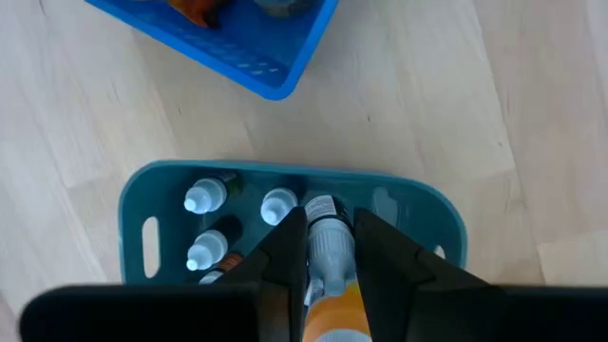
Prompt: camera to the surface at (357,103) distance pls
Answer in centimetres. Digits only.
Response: 17.8

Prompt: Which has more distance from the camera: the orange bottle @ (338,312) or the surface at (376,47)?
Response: surface at (376,47)

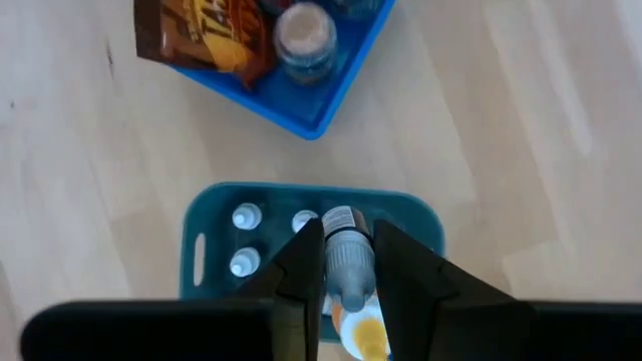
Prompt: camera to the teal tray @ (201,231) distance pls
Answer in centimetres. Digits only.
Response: 20.5

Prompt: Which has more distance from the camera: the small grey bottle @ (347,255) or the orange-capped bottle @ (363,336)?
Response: orange-capped bottle

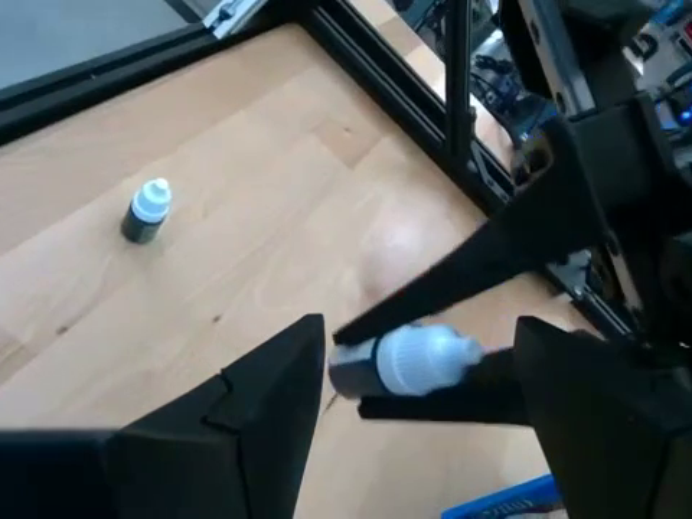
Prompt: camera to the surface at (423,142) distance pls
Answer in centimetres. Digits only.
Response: 48.5

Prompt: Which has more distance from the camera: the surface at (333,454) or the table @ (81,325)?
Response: surface at (333,454)

